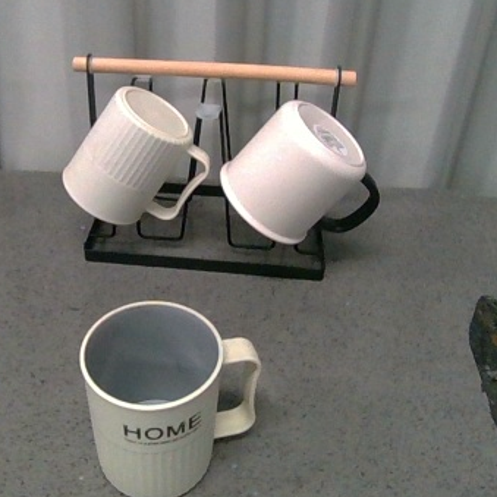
> How far forward must the end effector still travel before its fingertips draw level with the cup at (151, 359) in cm?
20.7 cm
> Is the cup at (151, 359) left or right of the robot hand?
left
> wrist camera vertical offset from the gripper's centerline to the cup at (151, 359)
Report lengths in cm.
down 23.6 cm
